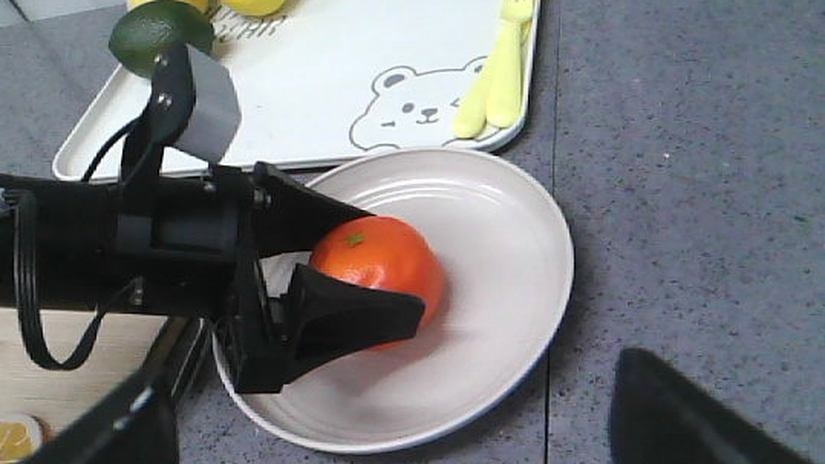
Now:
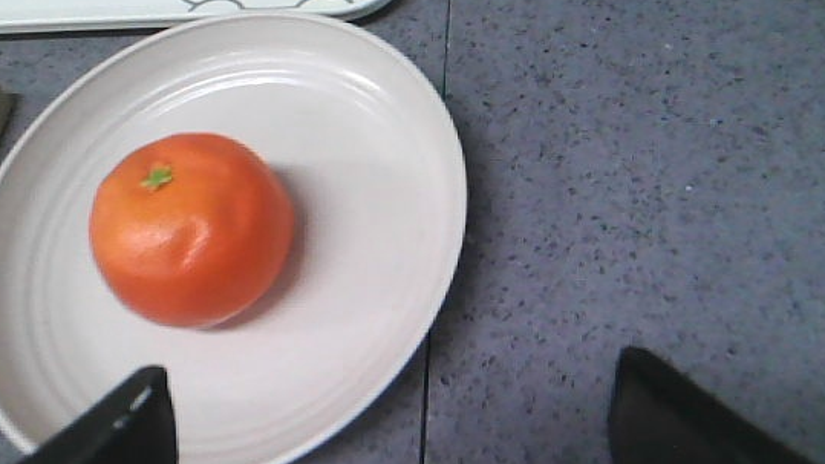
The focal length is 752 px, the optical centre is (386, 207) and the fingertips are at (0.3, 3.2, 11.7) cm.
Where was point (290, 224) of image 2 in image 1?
[441, 283]
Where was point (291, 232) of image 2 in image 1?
[442, 288]
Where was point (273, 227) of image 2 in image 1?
[429, 281]
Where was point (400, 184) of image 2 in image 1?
[522, 260]
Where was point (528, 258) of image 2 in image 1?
[623, 309]
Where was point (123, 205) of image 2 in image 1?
[331, 253]
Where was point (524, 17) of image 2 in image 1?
[612, 148]
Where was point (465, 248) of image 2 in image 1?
[573, 303]
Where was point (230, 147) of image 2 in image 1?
[401, 226]
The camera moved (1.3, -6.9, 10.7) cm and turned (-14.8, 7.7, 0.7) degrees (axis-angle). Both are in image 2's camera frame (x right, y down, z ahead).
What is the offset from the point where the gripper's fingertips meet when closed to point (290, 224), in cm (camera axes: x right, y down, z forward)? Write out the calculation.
Match in image 1: (441, 283)
Lens distortion: small
Corrected for the turn = (441, 283) rotated by (14.8, -7.7, -0.7) degrees = (339, 87)
Parallax in y = 87 − 224 = -137 px
Pixels from centre = 87 − 207 = -120 px
Depth = (focal length × move down − pixels from centre × move ahead) ÷ parallax = (752 × (-6.9) − (-120) × 10.7) ÷ (-137) = (-5188.8 − (-1284)) ÷ (-137) = -3904.8 ÷ (-137) = 28.5 cm
Right of the camera = (x − centre x) × depth ÷ focal length = (290 − 386) × 28.5 ÷ 752 = -3.6 cm
Down from the camera = (y − centre y) × depth ÷ focal length = (224 − 207) × 28.5 ÷ 752 = 0.6 cm
From the fingertips = (right, down, depth) − fingertips = (-3.6, 0.6, 28.5) − (0.3, 3.2, 11.7) = (-3.9, -2.6, 16.8) cm
Is that point where the fingertips would close? no
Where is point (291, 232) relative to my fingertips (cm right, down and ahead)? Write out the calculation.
Match in image 1: (442, 288)
Lens distortion: small
Corrected for the turn = (442, 288) rotated by (14.8, -7.7, -0.7) degrees = (340, 92)
Parallax in y = 92 − 232 = -140 px
Pixels from centre = 92 − 207 = -115 px
Depth = (focal length × move down − pixels from centre × move ahead) ÷ parallax = (752 × (-6.9) − (-115) × 10.7) ÷ (-140) = (-5188.8 − (-1230.5)) ÷ (-140) = -3958.3 ÷ (-140) = 28.3 cm
Right of the camera = (x − centre x) × depth ÷ focal length = (291 − 386) × 28.3 ÷ 752 = -3.6 cm
Down from the camera = (y − centre y) × depth ÷ focal length = (232 − 207) × 28.3 ÷ 752 = 0.9 cm
From the fingertips = (right, down, depth) − fingertips = (-3.6, 0.9, 28.3) − (0.3, 3.2, 11.7) = (-3.9, -2.3, 16.6) cm
Is that point where the fingertips would close? no
